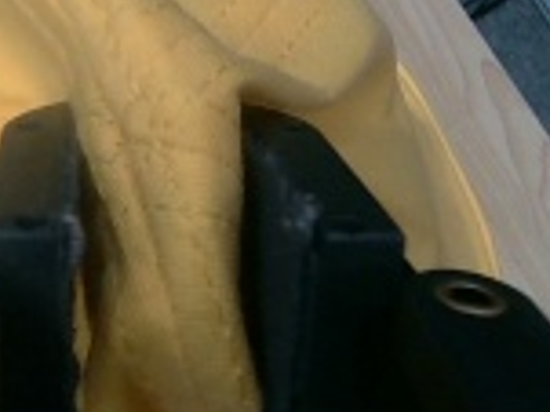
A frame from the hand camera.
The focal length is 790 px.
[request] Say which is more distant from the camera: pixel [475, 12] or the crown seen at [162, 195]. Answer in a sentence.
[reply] Between pixel [475, 12] and the crown seen at [162, 195], the one lying at greater depth is pixel [475, 12].
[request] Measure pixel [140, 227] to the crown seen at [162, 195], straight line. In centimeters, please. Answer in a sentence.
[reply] The crown seen at [162, 195] lies at a distance from pixel [140, 227] of about 0.5 centimeters.
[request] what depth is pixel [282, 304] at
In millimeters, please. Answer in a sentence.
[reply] Looking through the camera, pixel [282, 304] is about 87 millimeters away.
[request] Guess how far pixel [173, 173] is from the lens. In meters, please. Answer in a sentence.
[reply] Measured from the camera, pixel [173, 173] is 0.091 meters away.
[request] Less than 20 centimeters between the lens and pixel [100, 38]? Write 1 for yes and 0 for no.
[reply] 1
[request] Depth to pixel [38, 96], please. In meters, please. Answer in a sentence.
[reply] Measured from the camera, pixel [38, 96] is 0.109 meters away.
